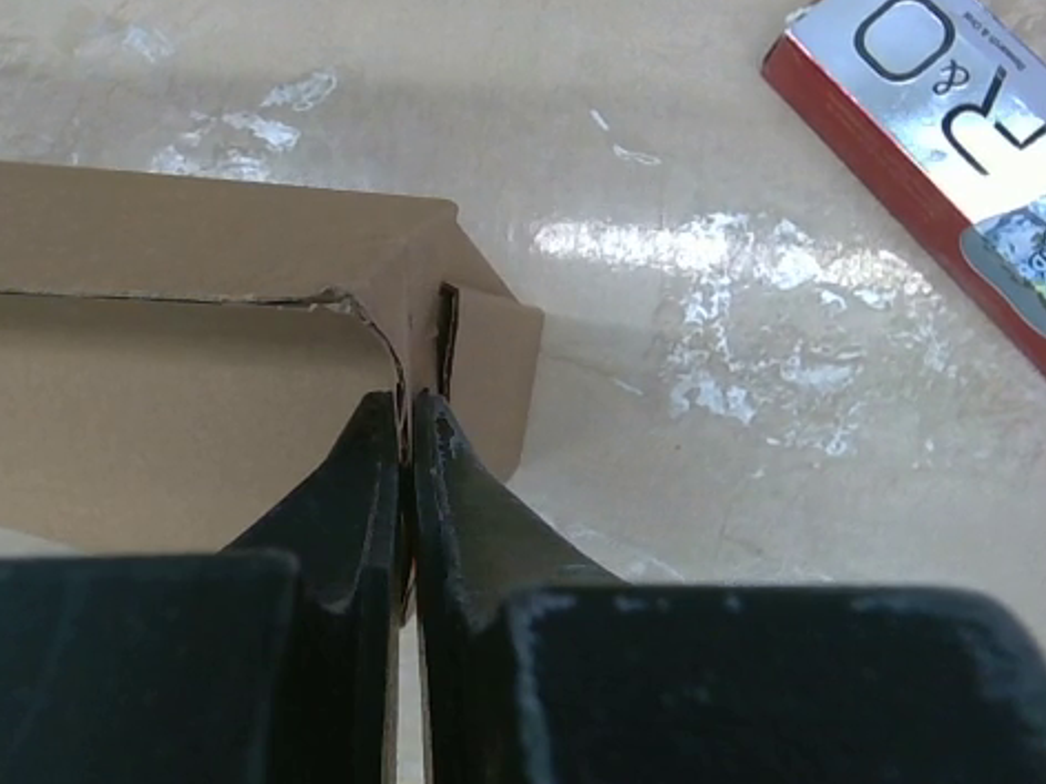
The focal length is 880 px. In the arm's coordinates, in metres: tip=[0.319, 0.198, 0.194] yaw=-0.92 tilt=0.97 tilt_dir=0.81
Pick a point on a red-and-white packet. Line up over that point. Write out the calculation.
Red-and-white packet: at (962, 162)
Where the gripper would land: (522, 393)
Gap right in the image ≈ 0.137 m
Gap up in the image ≈ 0.069 m
Image right, in the arm's axes = (cos(yaw), sin(yaw)) = (cos(-0.92), sin(-0.92)) = (0.606, -0.796)
Image up, in the arm's axes = (-sin(yaw), cos(yaw)) = (0.796, 0.606)
Move = gap right × image right + gap up × image up = 0.137 × (0.606, -0.796) + 0.069 × (0.796, 0.606) = (0.138, -0.067) m
Goal = tip + move = (0.319, 0.198) + (0.138, -0.067) = (0.457, 0.131) m
Distance to move = √(0.138² + (-0.067)²) = 0.153 m
Lined up to begin with (within 0.02 m)? 0.153 ≥ 0.02, so no
